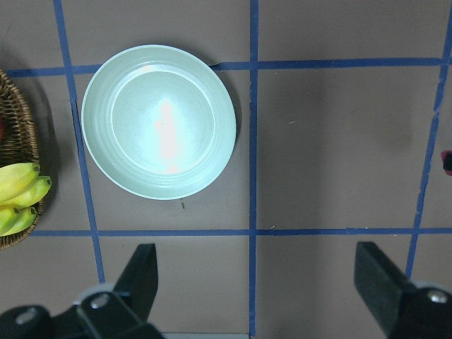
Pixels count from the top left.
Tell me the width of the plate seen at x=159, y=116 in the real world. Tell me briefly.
195 mm
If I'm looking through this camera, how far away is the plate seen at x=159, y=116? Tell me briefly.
433 mm or so.
